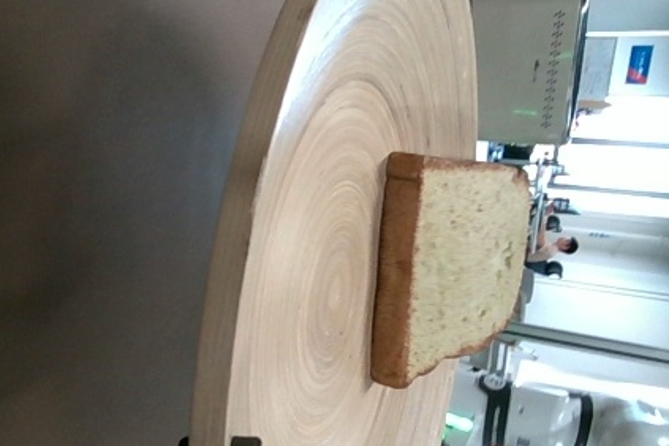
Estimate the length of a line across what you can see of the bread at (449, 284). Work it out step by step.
Real size: about 9.5 cm
Endpoints: (443, 357), (460, 162)
Size in the image = sqrt((460 - 443)^2 + (357 - 162)^2) = 196 px
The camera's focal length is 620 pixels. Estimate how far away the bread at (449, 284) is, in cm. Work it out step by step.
Depth = focal length * real size / size in the image = 620 * 9.5 / 196 = 30.1 cm
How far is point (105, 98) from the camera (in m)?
0.24
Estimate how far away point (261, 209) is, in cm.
12.8
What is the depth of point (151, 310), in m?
0.29
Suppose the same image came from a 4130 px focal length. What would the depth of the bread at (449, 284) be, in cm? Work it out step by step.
Depth = focal length * real size / size in the image = 4130 * 9.5 / 196 = 200.2 cm
